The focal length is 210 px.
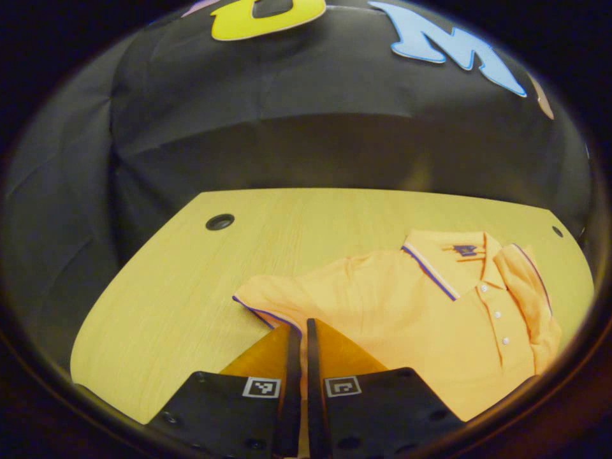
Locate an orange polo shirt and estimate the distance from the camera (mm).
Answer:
(404, 299), 188 mm

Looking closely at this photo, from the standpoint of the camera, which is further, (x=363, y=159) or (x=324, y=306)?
(x=363, y=159)

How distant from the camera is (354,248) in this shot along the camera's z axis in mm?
276

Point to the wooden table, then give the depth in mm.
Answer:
(181, 287), 218 mm

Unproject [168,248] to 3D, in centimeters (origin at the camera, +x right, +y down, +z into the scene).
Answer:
(-23.5, 3.6, 29.1)

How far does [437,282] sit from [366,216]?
18.4 cm

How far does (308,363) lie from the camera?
0.080m

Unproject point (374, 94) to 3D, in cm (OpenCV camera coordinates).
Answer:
(14.1, -31.3, 31.1)

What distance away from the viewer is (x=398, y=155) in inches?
15.26

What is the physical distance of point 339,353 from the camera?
0.089 meters

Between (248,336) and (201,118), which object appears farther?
(201,118)

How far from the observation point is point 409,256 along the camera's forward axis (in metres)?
0.252

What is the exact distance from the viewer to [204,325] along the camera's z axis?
0.169 m

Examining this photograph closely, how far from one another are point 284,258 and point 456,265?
0.789 ft

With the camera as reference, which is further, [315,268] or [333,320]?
[315,268]

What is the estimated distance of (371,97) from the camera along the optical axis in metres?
0.317

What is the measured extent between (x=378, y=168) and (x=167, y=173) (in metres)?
0.568

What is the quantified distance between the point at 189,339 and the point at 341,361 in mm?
160

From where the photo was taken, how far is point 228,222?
1.162 feet
